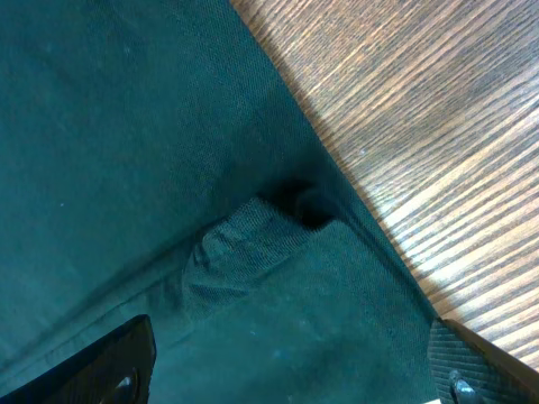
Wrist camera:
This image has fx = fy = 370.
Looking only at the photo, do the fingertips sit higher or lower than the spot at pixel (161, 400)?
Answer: Higher
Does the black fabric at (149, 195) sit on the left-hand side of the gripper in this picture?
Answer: Yes
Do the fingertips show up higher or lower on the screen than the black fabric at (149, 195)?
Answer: Lower
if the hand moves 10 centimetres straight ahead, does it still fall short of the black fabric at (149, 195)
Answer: No
